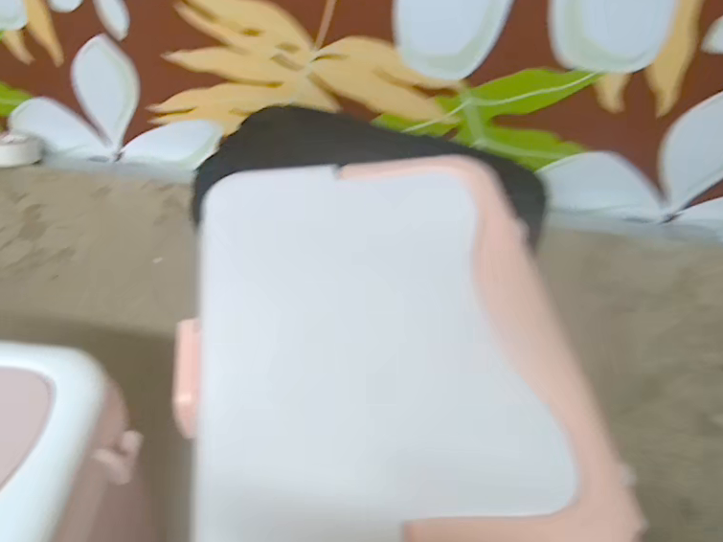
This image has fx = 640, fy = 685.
[request] how far away is point (335, 472) from the camera in this shot
(Unit: inches)
[reply] 8.9
[request] Checking: how far is point (88, 314) from my camera right now in inches?
[reply] 18.6
[request] Is distance camera to point (716, 112) smaller than 50 in?
[reply] yep
[request] Report the point-to-point distance between point (88, 314) and point (636, 264). (Unit: inches)
[reply] 16.8
[request] Checking: how far is point (636, 264) from my camera right now in inches?
[reply] 21.8
[request] Can you tell how far point (697, 322) is from the camera in inches?
[reply] 20.2
[request] How far from the camera would you say point (81, 177) is in inches?
[reply] 23.1
